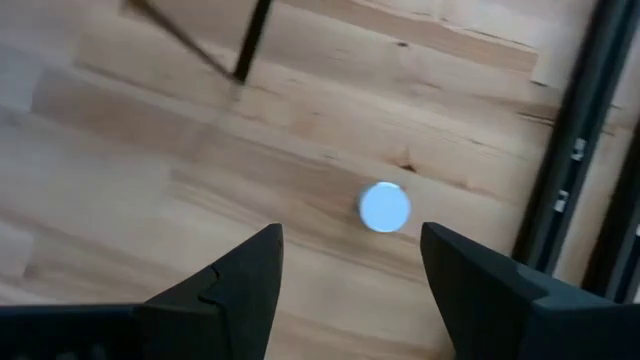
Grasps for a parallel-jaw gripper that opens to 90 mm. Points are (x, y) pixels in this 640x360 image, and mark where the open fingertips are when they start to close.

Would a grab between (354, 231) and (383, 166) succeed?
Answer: Yes

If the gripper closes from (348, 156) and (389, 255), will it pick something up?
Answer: Yes

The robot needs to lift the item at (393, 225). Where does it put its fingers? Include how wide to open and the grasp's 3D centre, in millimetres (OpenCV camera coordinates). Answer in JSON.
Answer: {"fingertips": [[357, 236], [396, 169]], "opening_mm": 50, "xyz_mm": [32, 14, 209]}

